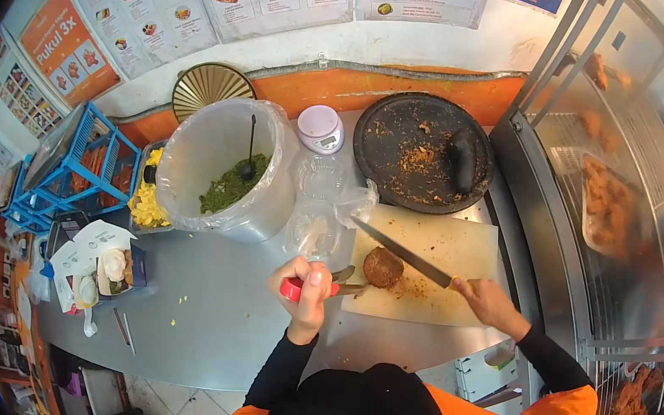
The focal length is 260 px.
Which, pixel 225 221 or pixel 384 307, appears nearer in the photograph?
pixel 225 221

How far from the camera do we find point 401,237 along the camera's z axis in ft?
1.84

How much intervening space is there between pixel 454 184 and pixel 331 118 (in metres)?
0.35

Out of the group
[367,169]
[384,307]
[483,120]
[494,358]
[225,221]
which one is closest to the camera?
[225,221]

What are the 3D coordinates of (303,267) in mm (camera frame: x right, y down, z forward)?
(-31, 63, 269)

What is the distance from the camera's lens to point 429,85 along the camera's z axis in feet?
2.10

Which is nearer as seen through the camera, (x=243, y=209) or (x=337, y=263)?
(x=243, y=209)

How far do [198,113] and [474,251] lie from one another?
670 millimetres

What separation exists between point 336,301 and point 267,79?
562 mm

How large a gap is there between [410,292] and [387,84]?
52.9cm

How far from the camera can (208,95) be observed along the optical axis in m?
0.55

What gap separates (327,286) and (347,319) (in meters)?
0.27

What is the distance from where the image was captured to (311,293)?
9.89 inches

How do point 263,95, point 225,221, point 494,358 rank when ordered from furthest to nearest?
point 494,358 → point 263,95 → point 225,221

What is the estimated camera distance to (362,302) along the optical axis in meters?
0.52

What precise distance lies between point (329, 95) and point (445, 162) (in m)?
0.36

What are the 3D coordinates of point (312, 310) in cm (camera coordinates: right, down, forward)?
(-2.1, 10.7, 25.7)

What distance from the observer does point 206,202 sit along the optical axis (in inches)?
22.09

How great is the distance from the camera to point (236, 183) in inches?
24.96

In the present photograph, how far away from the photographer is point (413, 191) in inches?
22.36

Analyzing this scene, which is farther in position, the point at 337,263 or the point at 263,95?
the point at 263,95

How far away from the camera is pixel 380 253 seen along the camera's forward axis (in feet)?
1.73

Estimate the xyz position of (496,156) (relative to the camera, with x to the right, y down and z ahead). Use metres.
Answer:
(0.437, -0.137, 0.587)
